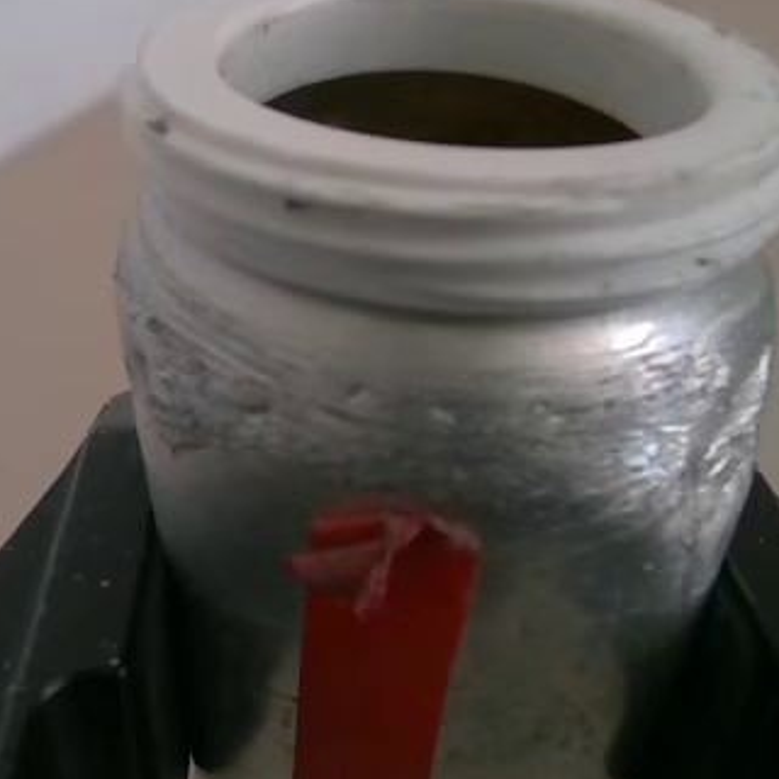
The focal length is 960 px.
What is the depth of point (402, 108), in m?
0.070
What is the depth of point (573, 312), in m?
0.052
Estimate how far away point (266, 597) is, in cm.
6.1
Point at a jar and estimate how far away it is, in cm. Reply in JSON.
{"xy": [419, 288], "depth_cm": 5.1}
